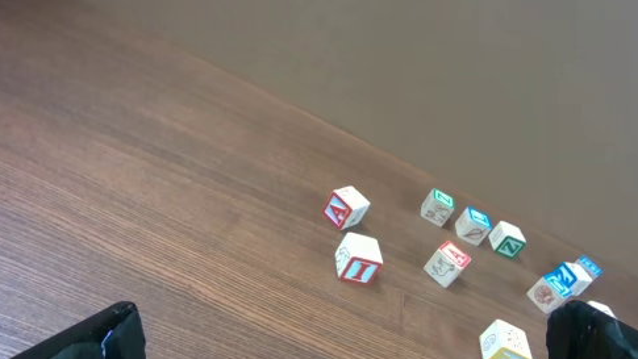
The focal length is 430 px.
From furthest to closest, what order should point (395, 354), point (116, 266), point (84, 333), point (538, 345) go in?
1. point (538, 345)
2. point (395, 354)
3. point (116, 266)
4. point (84, 333)

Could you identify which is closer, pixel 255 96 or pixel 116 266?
pixel 116 266

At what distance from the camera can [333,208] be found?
42.4cm

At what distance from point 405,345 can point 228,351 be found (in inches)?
5.57

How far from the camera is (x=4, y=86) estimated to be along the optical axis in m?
0.396

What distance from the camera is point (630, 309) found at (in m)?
0.540

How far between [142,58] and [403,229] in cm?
38.5

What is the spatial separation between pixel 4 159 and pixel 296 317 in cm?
24.1

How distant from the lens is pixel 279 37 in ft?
1.931

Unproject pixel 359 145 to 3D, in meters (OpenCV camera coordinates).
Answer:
(0.059, -0.049, 0.607)

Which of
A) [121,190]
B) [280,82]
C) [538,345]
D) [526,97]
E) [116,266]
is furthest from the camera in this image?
[280,82]

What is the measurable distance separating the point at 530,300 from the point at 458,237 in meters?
0.106

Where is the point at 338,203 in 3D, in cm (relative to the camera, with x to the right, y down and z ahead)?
(2.0, 2.3, 41.9)

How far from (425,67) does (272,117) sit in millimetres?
215

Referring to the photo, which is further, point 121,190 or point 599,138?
point 599,138

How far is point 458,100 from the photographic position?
575 millimetres

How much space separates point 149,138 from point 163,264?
16.0 centimetres

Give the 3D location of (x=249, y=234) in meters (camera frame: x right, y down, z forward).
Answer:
(-0.057, 0.046, 0.365)

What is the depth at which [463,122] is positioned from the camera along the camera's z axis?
58.7 centimetres

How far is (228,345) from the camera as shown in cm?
27.4

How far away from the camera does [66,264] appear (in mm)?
277

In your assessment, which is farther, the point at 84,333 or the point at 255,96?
the point at 255,96

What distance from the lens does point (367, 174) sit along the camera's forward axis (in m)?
0.545
